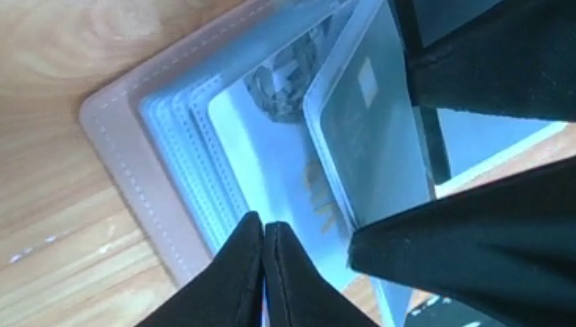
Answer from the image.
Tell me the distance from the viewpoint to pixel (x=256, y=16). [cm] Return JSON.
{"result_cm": 18.1}

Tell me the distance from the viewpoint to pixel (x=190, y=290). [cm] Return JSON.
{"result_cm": 9.9}

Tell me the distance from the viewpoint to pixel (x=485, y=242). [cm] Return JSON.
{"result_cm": 15.1}

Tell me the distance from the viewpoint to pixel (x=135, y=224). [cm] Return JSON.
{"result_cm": 19.0}

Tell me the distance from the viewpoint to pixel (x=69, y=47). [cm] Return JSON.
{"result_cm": 15.6}

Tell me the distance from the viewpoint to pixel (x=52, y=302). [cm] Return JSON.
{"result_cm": 18.6}

